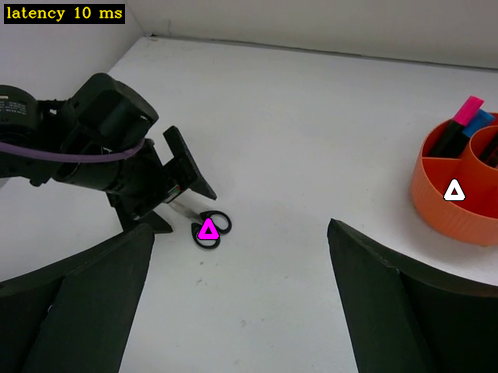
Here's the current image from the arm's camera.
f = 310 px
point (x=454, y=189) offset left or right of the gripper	Right by 25.8 cm
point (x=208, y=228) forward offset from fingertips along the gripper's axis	18.4 cm
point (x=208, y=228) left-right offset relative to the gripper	Left by 6.0 cm
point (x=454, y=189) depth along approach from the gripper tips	15.8 cm
